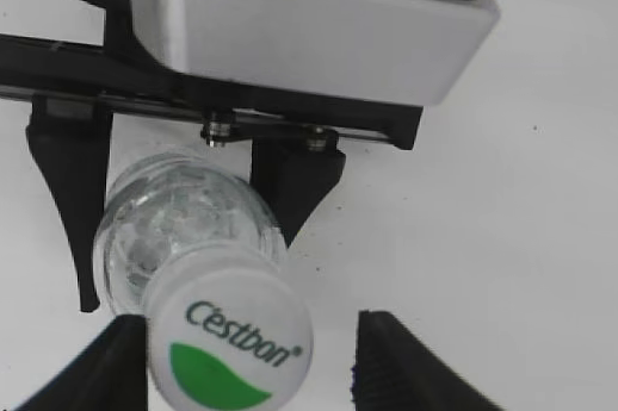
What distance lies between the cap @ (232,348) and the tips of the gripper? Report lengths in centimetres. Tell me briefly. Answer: Measured at the fingertips, my distance to the cap @ (232,348) is 2.5 centimetres.
